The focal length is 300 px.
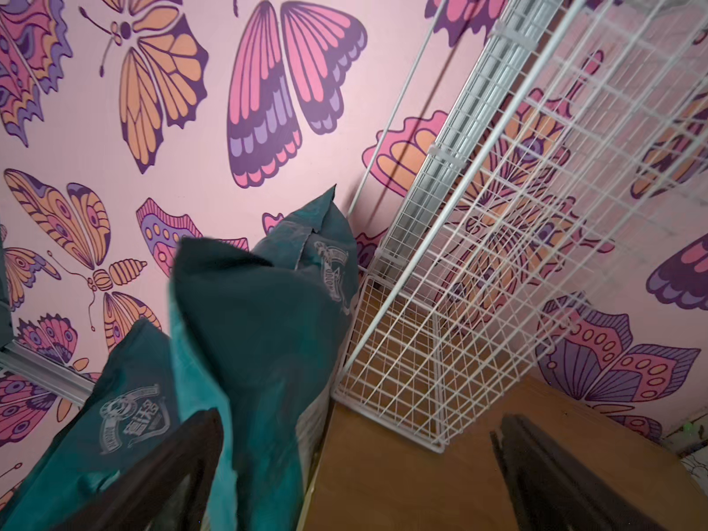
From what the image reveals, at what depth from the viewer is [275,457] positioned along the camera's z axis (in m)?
0.13

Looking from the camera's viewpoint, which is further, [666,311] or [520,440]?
[666,311]

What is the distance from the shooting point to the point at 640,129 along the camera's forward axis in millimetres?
249

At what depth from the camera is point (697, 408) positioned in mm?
342

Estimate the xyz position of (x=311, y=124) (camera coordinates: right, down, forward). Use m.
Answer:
(-0.044, -0.137, 0.307)

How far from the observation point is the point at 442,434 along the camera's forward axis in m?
0.20

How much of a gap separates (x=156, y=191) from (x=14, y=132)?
0.21m

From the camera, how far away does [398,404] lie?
0.21 meters

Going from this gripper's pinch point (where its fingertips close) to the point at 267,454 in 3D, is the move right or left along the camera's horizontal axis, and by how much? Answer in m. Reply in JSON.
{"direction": "left", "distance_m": 0.039}

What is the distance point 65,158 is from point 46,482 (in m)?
0.38

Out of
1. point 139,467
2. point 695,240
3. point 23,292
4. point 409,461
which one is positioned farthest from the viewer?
point 23,292

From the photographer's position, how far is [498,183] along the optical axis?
28.9cm

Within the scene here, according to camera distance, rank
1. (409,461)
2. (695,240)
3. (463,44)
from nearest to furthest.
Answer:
(409,461) → (463,44) → (695,240)

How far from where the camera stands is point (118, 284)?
0.48 meters

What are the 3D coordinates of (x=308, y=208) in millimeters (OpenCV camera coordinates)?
(-39, -45, 254)

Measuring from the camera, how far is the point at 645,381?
341 mm

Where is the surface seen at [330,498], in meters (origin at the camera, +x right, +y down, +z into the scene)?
(-0.012, 0.112, 0.154)

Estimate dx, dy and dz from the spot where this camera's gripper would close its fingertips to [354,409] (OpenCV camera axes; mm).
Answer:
(-2, 40, 101)

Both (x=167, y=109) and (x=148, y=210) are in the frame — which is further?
(x=148, y=210)

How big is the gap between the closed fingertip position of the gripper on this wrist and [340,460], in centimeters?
9.3

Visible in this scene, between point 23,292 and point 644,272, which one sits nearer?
point 644,272

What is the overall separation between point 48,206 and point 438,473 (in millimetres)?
599

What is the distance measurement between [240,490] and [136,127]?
39.7cm

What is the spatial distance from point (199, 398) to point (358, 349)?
0.09 m

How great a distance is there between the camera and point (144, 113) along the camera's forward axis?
1.144ft

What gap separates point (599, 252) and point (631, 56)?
162mm

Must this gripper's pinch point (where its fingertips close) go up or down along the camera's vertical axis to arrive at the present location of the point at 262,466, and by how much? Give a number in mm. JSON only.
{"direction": "down", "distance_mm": 31}
